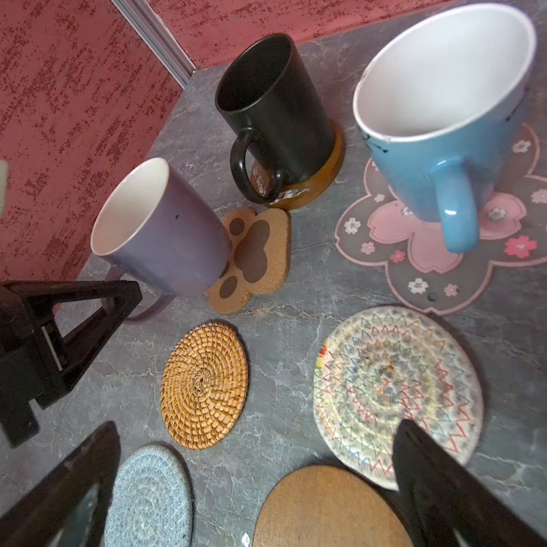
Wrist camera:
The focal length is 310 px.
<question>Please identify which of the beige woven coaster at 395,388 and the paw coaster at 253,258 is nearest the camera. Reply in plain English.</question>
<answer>Of the two, the beige woven coaster at 395,388 and the paw coaster at 253,258, the one nearest the camera is the beige woven coaster.</answer>
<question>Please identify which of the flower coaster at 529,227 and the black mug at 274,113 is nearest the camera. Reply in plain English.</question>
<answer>Of the two, the flower coaster at 529,227 and the black mug at 274,113, the one nearest the camera is the flower coaster.</answer>
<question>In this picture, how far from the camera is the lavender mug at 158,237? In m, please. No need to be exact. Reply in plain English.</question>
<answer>In this image, the depth of the lavender mug at 158,237 is roughly 0.22 metres.</answer>
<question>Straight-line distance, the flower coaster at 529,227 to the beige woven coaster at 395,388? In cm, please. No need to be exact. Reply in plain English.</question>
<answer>The vector from the flower coaster at 529,227 to the beige woven coaster at 395,388 has a length of 13 centimetres.</answer>
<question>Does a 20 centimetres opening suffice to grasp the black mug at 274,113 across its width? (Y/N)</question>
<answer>Y</answer>
